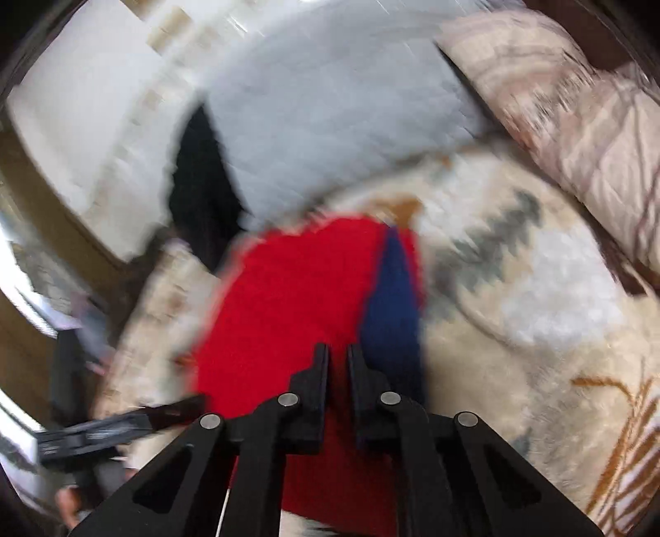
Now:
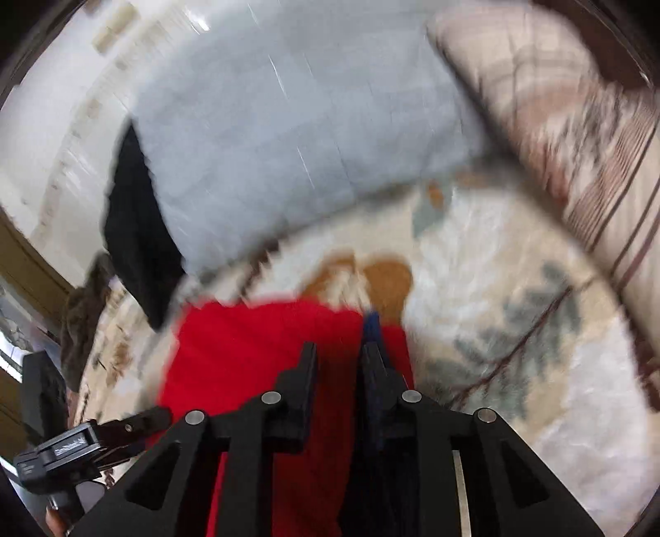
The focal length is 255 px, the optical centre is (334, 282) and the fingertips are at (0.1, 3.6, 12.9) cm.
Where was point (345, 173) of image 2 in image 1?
[378, 145]
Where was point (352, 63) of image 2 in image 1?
[380, 66]
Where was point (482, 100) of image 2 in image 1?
[476, 89]
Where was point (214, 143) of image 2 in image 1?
[279, 122]
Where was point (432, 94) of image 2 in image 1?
[440, 87]
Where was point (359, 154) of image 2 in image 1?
[388, 132]
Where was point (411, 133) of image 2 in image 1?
[426, 117]
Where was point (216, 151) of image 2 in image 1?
[281, 128]
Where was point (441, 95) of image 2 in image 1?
[446, 87]
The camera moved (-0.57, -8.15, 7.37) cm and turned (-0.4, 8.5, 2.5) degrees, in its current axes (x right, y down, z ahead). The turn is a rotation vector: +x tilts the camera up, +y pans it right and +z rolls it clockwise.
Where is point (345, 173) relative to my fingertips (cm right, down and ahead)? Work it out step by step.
In image 1: (378, 145)
Lens distortion: too large to triangulate
Estimated depth ≈ 23.0 cm
Right of the camera ≈ 1.0 cm
Down from the camera ≈ -10.5 cm
Offset = (right, down, depth) - fingertips = (1.0, -10.5, 23.0) - (0.1, 3.6, 12.9) = (0.9, -14.1, 10.1) cm
Would closing now pinch that exact spot? no
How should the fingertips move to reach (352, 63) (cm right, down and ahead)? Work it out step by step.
In image 1: (380, 66)
Lens distortion: too large to triangulate
Estimated depth ≈ 19.0 cm
Right of the camera ≈ 1.8 cm
Down from the camera ≈ -22.6 cm
Offset = (right, down, depth) - fingertips = (1.8, -22.6, 19.0) - (0.1, 3.6, 12.9) = (1.7, -26.2, 6.1) cm
Would closing now pinch that exact spot? no
